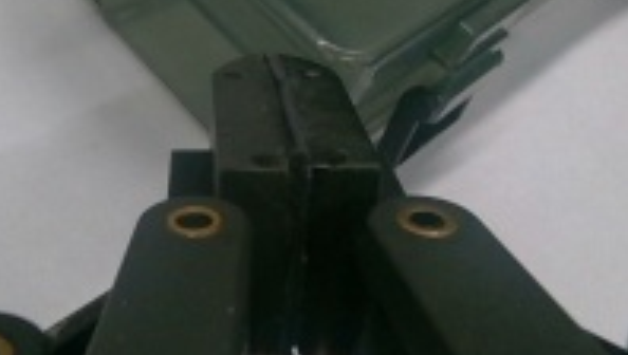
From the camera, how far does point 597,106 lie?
19.4cm

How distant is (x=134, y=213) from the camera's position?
0.435ft

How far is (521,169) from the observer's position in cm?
17.3

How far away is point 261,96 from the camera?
0.090 m

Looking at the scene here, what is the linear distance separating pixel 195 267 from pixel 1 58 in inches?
3.99

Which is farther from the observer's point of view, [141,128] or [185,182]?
[141,128]

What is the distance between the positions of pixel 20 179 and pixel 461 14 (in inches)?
3.53

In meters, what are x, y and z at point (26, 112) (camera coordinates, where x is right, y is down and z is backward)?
(-0.060, -0.013, -0.136)

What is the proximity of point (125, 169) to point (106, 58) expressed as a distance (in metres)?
0.029

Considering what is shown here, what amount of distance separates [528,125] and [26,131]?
0.121 m

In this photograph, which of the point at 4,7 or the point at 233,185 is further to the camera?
the point at 4,7

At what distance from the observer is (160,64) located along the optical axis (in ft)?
0.476

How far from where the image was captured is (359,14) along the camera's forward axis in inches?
4.62

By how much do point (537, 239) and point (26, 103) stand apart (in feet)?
0.377

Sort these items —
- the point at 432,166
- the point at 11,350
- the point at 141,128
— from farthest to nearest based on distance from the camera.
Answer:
the point at 432,166
the point at 141,128
the point at 11,350

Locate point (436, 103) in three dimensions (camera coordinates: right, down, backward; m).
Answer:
(0.023, -0.015, -0.139)

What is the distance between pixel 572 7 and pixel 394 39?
0.118m

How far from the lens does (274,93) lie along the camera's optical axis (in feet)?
0.299

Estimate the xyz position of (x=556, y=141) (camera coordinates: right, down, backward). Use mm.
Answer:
(59, -10, -182)

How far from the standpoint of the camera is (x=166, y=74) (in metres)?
0.146

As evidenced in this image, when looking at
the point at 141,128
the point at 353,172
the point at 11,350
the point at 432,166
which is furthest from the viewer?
the point at 432,166

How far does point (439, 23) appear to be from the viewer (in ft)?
0.413

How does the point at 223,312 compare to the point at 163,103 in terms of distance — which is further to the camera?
the point at 163,103
